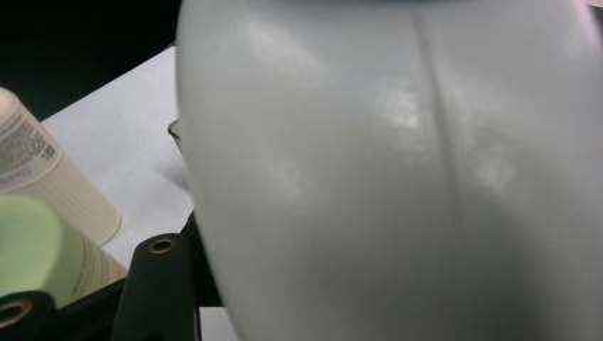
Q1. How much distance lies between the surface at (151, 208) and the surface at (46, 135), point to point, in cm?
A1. 13.6 cm

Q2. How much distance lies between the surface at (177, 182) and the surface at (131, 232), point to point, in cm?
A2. 7.6 cm

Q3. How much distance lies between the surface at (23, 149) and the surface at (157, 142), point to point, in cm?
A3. 19.9 cm

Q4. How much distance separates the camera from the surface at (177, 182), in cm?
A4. 38.1 cm

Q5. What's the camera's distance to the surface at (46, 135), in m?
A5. 0.247 m

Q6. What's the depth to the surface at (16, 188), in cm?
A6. 23.5 cm

